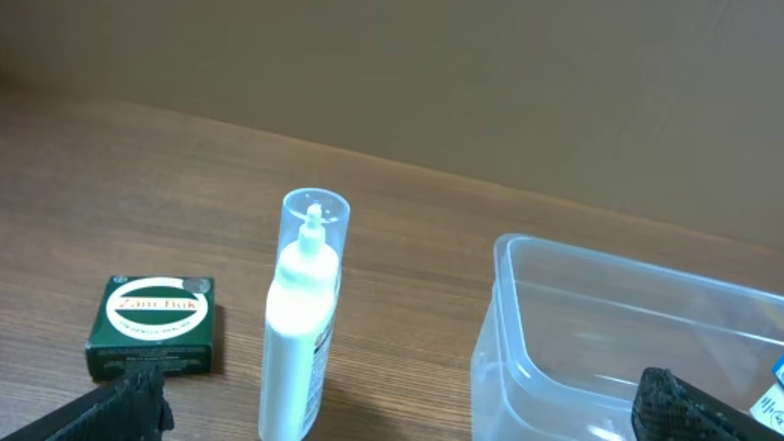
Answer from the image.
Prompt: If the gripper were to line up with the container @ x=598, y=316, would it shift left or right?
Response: Right

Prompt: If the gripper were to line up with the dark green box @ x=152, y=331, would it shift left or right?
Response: Left

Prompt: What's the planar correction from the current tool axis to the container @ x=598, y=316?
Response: 13.2 centimeters right; 13.1 centimeters down

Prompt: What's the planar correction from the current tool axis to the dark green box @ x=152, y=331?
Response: 14.1 centimeters left; 10.6 centimeters down

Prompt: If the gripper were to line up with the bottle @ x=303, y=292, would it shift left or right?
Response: Left

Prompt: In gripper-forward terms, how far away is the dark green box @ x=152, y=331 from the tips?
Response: 14.8 centimeters

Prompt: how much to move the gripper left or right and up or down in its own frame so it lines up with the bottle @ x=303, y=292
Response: 4.2 centimeters left; 4.9 centimeters down

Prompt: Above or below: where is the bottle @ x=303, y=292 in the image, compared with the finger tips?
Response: Above

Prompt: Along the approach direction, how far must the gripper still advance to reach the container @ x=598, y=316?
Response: 19.6 centimeters

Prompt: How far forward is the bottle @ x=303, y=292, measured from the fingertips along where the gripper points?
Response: 10.5 centimeters

